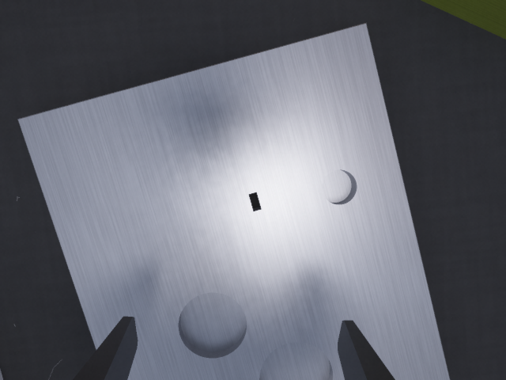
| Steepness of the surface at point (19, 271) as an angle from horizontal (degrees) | 0 |
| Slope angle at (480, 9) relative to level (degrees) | 90 |
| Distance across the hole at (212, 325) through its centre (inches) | 1.4 |
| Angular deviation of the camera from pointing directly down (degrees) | 5 |
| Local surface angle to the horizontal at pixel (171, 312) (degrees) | 0 |
